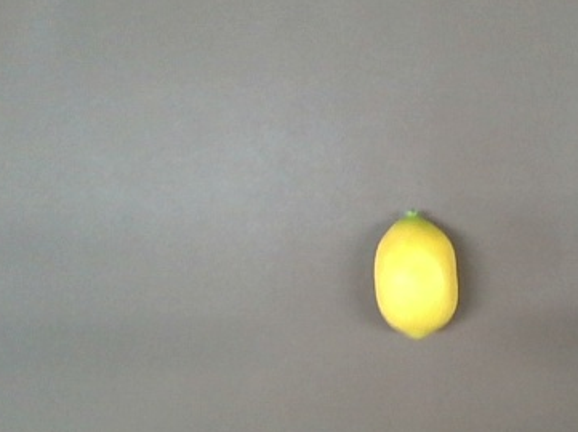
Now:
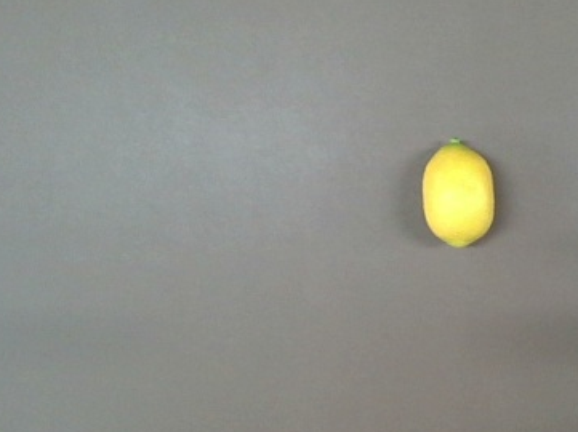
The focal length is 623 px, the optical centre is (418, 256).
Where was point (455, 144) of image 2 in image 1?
[411, 219]
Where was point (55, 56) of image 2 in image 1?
out of view
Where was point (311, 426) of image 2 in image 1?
out of view
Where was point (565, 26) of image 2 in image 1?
[539, 76]
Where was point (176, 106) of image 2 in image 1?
[102, 176]
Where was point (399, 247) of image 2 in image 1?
[354, 331]
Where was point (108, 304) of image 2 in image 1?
[33, 396]
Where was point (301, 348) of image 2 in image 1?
out of view
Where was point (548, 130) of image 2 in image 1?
[522, 196]
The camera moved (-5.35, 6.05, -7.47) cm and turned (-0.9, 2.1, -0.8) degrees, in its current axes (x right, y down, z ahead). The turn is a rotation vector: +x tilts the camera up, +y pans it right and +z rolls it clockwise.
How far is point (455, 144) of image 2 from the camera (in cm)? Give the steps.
Match in image 1: (411, 219)
Lens distortion: small
Without the rotation = (411, 219) rotated by (0.9, -2.1, 0.8) degrees = (389, 209)
Shift in x = 389 − 455 = -66 px
Pixels from centre = 389 − 418 = -29 px
Depth = (focal length × move right − pixels from centre × move ahead) ÷ shift = (623 × (-5.35) − (-29) × (-7.47)) ÷ (-66) = (-3333.05 − 216.63) ÷ (-66) = -3549.68 ÷ (-66) = 53.8 cm
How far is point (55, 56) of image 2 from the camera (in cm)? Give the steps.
Match in image 1: out of view, so can't triangulate
Depth ≈ 56.7 cm
